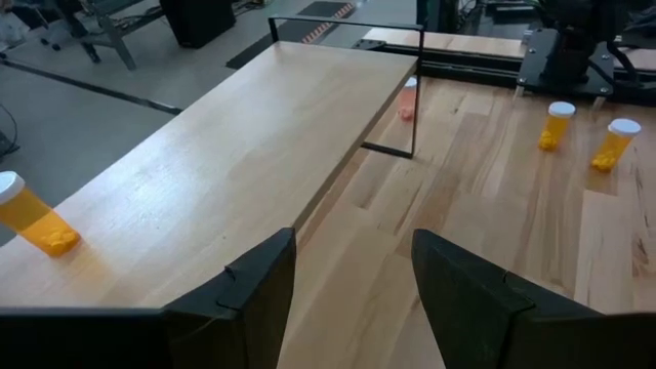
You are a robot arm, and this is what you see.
### How big is the gap between the gripper tips and the white cap near (622, 127)? Answer in a sentence.
I'd put it at 423 millimeters.

